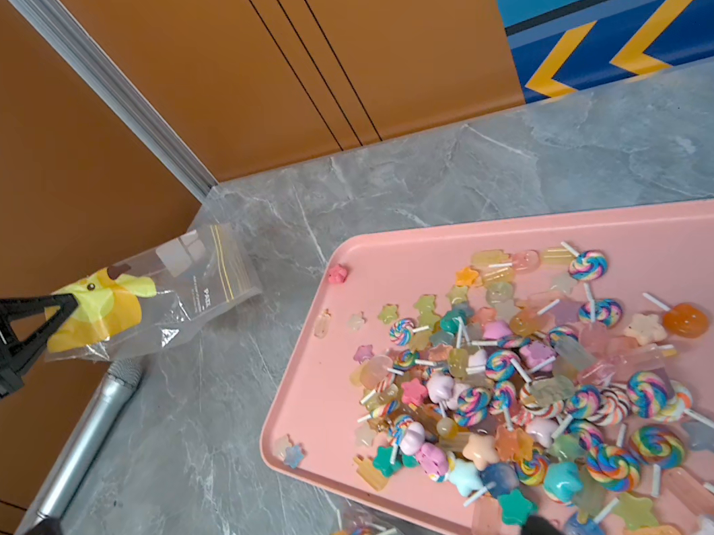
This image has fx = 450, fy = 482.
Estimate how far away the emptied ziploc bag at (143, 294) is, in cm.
46.4
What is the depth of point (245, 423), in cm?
50.7
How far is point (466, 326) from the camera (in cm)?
40.5
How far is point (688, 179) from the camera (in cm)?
37.1
